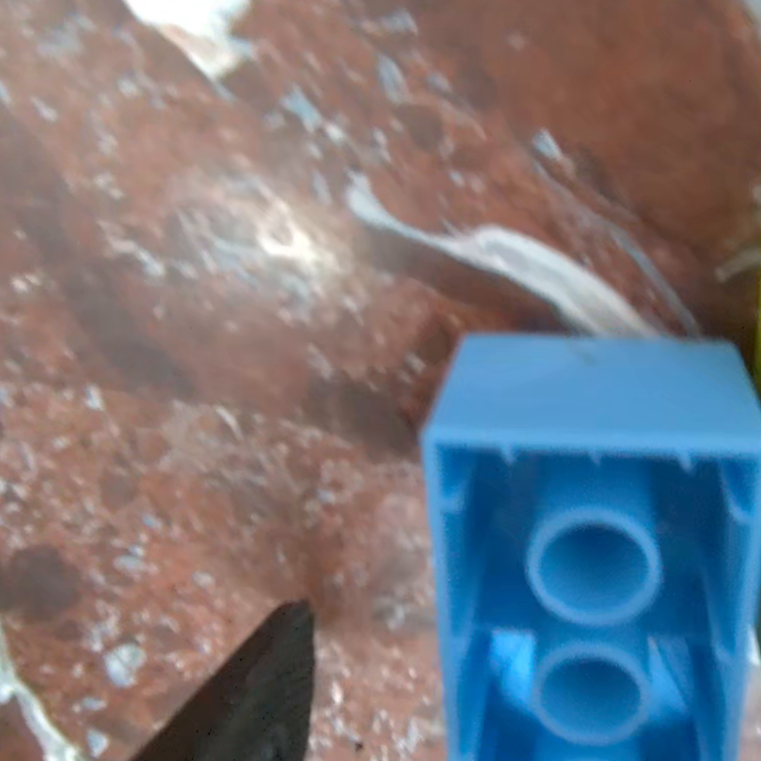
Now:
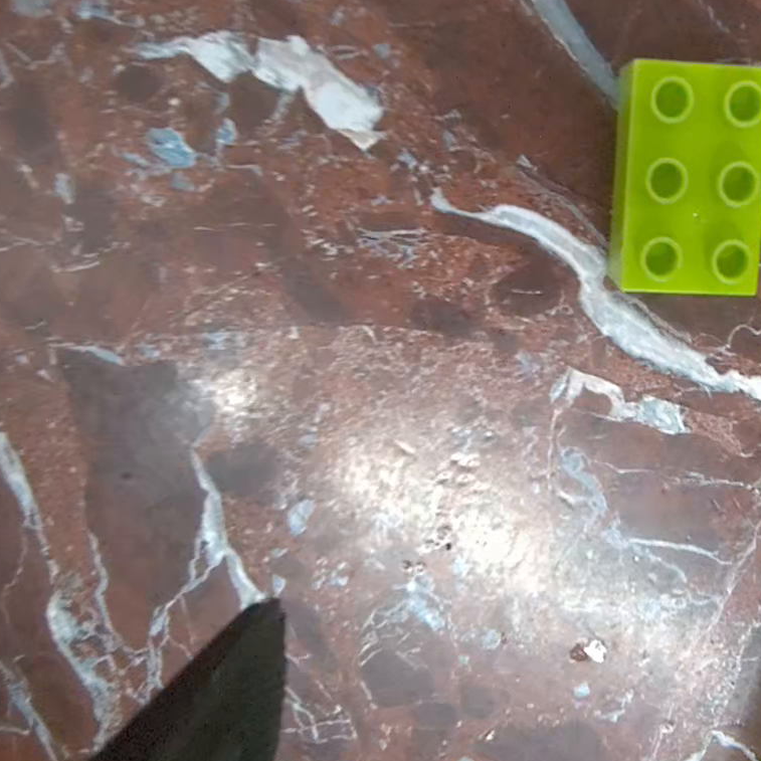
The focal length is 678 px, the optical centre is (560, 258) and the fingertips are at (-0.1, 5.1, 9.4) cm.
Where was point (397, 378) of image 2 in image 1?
[278, 499]
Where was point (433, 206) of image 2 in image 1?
[352, 211]
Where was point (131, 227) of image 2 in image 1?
out of view
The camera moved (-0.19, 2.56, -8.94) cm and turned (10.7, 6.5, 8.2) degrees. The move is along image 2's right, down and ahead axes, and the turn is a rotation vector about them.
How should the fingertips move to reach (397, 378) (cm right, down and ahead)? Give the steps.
Match in image 1: (278, 499)
Lens distortion: small
With the camera's turn undone = (278, 499) rotated by (-10.7, -6.5, -8.2) degrees = (203, 725)
Parallax in y = 725 - 378 = 347 px
Pixels from centre = 725 - 258 = 467 px
Depth = (focal length * move down - pixels from centre * move ahead) / parallax = (678 * 2.56 - 467 * (-8.94)) / 347 = (1735.68 - (-4174.98)) / 347 = 5910.66 / 347 = 17.0 cm
Right of the camera ≈ -4.1 cm
Down from the camera ≈ 2.8 cm
Offset = (right, down, depth) - fingertips = (-4.1, 2.8, 17.0) - (-0.1, 5.1, 9.4) = (-4.0, -2.3, 7.6) cm
Between the fingers? no
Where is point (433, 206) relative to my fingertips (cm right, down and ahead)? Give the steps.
Match in image 1: (352, 211)
Lens distortion: small
With the camera's turn undone = (352, 211) rotated by (-10.7, -6.5, -8.2) degrees = (267, 376)
Parallax in y = 376 - 206 = 170 px
Pixels from centre = 376 - 258 = 118 px
Depth = (focal length * move down - pixels from centre * move ahead) / parallax = (678 * 2.56 - 118 * (-8.94)) / 170 = (1735.68 - (-1054.92)) / 170 = 2790.6 / 170 = 16.4 cm
Right of the camera = (x - centre x) * depth / focal length = (433 - 560) * 16.4 / 678 = -3.1 cm
Down from the camera = (y - centre y) * depth / focal length = (206 - 258) * 16.4 / 678 = -1.3 cm
Offset = (right, down, depth) - fingertips = (-3.1, -1.3, 16.4) - (-0.1, 5.1, 9.4) = (-3.0, -6.4, 7.0) cm
Between the fingers? no
